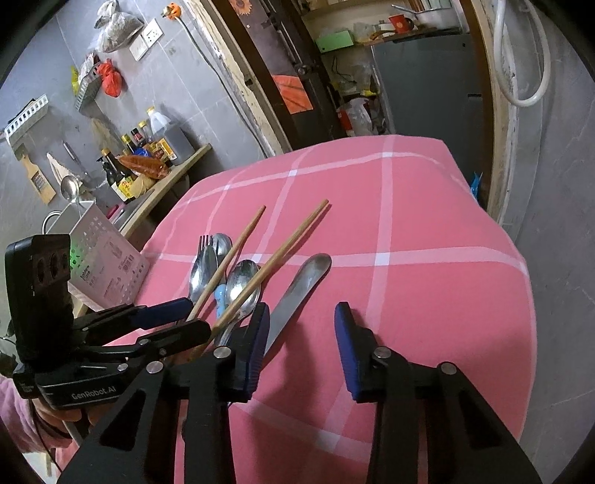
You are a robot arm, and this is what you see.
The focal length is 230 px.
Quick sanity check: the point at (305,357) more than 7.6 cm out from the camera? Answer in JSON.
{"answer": true}
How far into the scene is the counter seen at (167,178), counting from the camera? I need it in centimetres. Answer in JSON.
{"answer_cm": 62.9}
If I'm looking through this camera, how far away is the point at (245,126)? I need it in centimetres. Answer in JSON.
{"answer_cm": 61.7}
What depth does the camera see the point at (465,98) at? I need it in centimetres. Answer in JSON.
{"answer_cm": 55.9}
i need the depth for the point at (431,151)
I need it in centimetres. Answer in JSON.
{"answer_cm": 18.5}
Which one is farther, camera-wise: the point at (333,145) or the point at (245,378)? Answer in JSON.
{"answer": "point at (333,145)"}
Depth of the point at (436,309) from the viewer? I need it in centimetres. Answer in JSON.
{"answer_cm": 9.7}
